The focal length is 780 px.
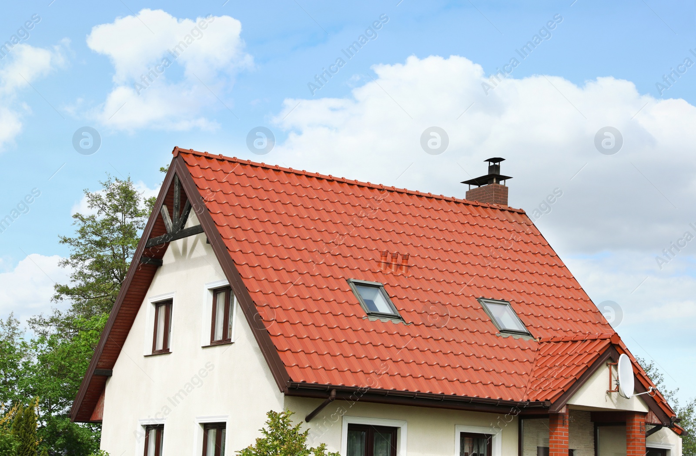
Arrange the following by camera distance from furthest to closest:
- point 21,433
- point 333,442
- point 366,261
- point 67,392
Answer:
point 67,392 → point 21,433 → point 366,261 → point 333,442

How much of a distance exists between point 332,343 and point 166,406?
4.48 metres

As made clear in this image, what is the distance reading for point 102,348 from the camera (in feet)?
57.5

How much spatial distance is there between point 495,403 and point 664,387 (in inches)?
1584

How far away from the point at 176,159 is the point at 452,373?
6706mm

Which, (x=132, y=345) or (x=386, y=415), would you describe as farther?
(x=132, y=345)

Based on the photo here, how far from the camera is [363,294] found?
14.1 m

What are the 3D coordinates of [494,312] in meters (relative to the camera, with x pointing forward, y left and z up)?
(15.55, -2.94, -1.69)

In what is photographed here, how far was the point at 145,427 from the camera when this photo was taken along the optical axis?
52.0 feet

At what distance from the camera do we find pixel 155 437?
15.5m

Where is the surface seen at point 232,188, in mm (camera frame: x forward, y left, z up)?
(15008, 2226, 762)

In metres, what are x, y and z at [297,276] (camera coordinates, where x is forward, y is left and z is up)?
(13.51, 0.88, -0.85)

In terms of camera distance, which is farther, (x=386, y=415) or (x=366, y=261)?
(x=366, y=261)

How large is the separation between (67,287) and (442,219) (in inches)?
989

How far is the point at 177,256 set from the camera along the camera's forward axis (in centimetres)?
1580

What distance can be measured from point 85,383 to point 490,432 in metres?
9.61

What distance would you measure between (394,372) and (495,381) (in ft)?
6.86

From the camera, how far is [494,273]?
16.8 metres

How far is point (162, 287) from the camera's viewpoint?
16203mm

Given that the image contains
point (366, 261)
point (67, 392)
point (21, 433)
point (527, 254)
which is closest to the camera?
point (366, 261)

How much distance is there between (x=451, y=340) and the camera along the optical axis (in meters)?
14.0

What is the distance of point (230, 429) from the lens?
1283cm

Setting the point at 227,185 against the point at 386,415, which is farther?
the point at 227,185
